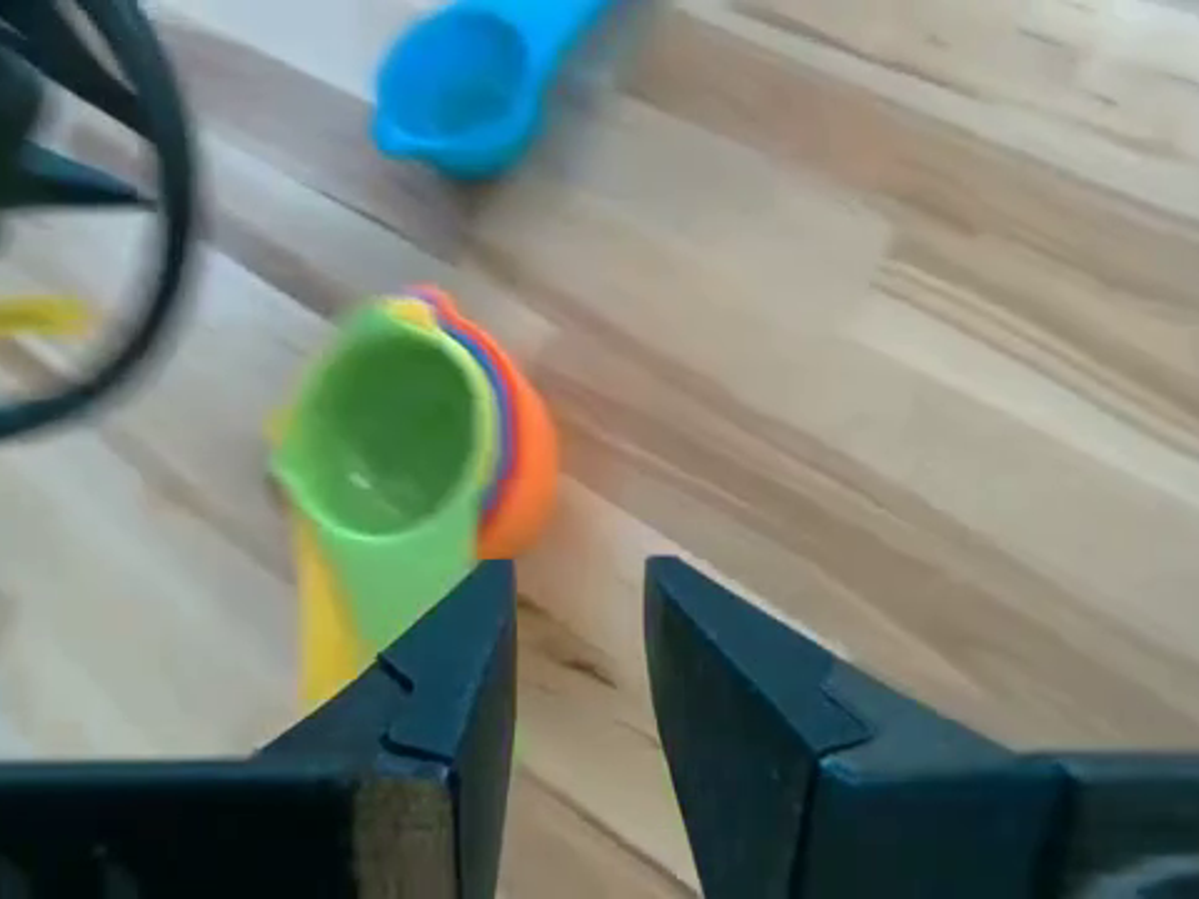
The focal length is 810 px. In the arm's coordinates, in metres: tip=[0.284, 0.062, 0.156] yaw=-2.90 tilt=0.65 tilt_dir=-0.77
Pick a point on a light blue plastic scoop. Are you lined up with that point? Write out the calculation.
Light blue plastic scoop: pixel (473, 63)
Going straight down, the gripper lands at: (739, 594)
Offset right in the picture ≈ -0.087 m
Offset up in the picture ≈ 0.203 m
Picture right, in the arm's axes = (cos(yaw), sin(yaw)) = (cos(-2.90), sin(-2.90)) = (-0.971, -0.239)
Picture up, in the arm's axes = (-sin(yaw), cos(yaw)) = (0.239, -0.971)
Move = offset right · picture right + offset up · picture up = -0.087 · (-0.971, -0.239) + 0.203 · (0.239, -0.971) = (0.133, -0.176) m
Goal = tip + move = (0.284, 0.062) + (0.133, -0.176) = (0.417, -0.114) m
Distance to move = √(0.133² + (-0.176)²) = 0.221 m
Lined up (within 0.02 m)? 0.221 ≥ 0.02, so no
